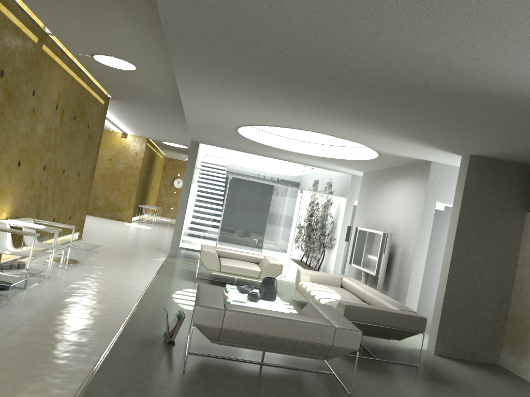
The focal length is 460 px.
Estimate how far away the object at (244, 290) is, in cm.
667.9
